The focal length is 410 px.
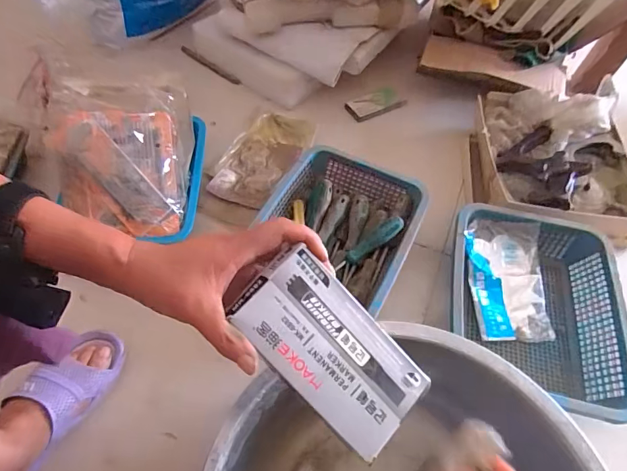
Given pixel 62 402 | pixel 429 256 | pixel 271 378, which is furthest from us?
pixel 429 256

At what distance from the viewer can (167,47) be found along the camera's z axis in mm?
992

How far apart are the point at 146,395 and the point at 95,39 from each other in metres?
0.858

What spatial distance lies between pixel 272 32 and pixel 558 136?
564 mm

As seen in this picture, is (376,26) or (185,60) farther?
(185,60)

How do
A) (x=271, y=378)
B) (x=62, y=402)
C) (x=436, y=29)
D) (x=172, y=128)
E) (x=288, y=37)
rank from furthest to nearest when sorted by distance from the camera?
(x=436, y=29) > (x=288, y=37) > (x=172, y=128) > (x=62, y=402) > (x=271, y=378)

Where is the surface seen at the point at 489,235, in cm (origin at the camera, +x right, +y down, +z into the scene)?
(27.6, 0.1, 68.0)

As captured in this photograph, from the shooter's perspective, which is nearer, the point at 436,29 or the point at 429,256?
the point at 429,256

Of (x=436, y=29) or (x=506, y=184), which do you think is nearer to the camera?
(x=506, y=184)

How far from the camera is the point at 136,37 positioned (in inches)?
38.59

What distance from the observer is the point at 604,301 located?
24.58 inches

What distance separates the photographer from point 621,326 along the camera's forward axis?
596 mm

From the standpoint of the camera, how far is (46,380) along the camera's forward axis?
1.647 feet

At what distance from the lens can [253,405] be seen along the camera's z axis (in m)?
0.420

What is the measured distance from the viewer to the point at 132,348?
58.2 centimetres

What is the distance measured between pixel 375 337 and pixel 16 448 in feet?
1.375

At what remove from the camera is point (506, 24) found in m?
0.850

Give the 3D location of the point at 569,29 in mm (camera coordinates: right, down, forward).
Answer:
(491, -397, 841)

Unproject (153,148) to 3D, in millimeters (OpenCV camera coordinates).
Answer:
(-248, -134, 625)

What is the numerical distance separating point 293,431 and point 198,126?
1.737 feet

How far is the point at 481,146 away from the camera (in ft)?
2.489

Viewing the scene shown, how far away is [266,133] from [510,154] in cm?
44.6

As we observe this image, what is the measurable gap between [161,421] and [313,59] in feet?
2.223
